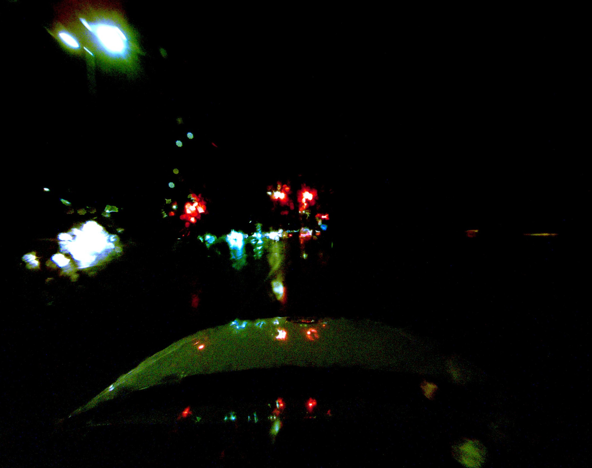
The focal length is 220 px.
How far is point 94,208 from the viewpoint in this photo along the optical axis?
8.78 m

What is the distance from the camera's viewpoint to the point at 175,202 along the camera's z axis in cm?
4477

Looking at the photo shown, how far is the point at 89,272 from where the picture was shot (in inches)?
319

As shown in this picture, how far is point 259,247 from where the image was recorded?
3821 cm

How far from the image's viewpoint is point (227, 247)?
21.8 m

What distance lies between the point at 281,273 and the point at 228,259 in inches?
224

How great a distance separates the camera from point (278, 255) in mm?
14518

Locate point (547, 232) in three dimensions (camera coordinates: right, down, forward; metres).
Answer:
(3.15, 0.00, 2.82)

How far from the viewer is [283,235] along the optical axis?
132 feet

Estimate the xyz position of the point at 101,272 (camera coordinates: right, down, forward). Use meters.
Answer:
(-7.34, 1.43, 8.19)

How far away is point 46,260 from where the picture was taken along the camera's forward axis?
12644mm

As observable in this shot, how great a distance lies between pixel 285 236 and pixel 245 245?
7.32m

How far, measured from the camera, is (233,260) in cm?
1191

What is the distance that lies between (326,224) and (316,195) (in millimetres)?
3962

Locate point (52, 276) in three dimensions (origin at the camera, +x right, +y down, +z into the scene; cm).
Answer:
(-795, 140, 711)
